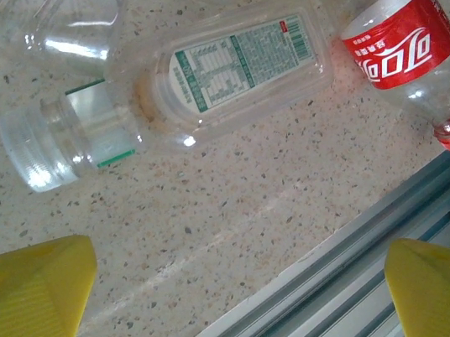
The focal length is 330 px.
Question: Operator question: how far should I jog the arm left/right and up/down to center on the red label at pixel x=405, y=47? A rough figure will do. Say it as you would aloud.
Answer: ten centimetres to the right; three centimetres up

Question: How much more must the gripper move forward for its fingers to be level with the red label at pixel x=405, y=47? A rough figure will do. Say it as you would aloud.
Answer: fourteen centimetres

